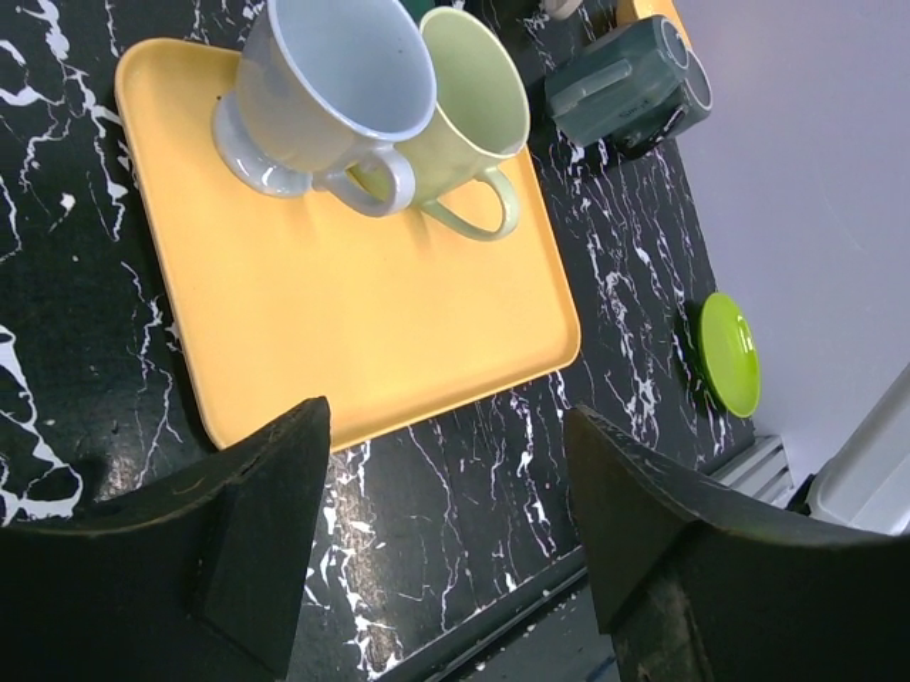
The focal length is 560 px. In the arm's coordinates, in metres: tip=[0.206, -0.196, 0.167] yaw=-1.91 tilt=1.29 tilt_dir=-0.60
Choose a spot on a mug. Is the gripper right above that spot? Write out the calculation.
Mug: pixel (336, 81)
Going straight down, the gripper lands at: (228, 464)
Error right in the picture ≈ 0.009 m
Error up in the picture ≈ 0.195 m
Picture right, in the arm's axes = (cos(yaw), sin(yaw)) = (cos(-1.91), sin(-1.91)) = (-0.333, -0.943)
Picture up, in the arm's axes = (-sin(yaw), cos(yaw)) = (0.943, -0.333)
Move = error right × picture right + error up × picture up = 0.009 × (-0.333, -0.943) + 0.195 × (0.943, -0.333) = (0.181, -0.073) m
New position = tip + move = (0.206, -0.196) + (0.181, -0.073) = (0.387, -0.269) m
Length of the move = √(0.181² + (-0.073)²) = 0.195 m
Lined up (within 0.02 m)? 0.195 ≥ 0.02, so no
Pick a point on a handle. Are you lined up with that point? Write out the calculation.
Handle: pixel (491, 176)
Going straight down, the gripper lands at: (228, 464)
Error right in the picture ≈ 0.098 m
Error up in the picture ≈ 0.166 m
Picture right, in the arm's axes = (cos(yaw), sin(yaw)) = (cos(-1.91), sin(-1.91)) = (-0.333, -0.943)
Picture up, in the arm's axes = (-sin(yaw), cos(yaw)) = (0.943, -0.333)
Move = error right × picture right + error up × picture up = 0.098 × (-0.333, -0.943) + 0.166 × (0.943, -0.333) = (0.124, -0.148) m
New position = tip + move = (0.206, -0.196) + (0.124, -0.148) = (0.330, -0.344) m
Length of the move = √(0.124² + (-0.148)²) = 0.193 m
Lined up (within 0.02 m)? 0.193 ≥ 0.02, so no
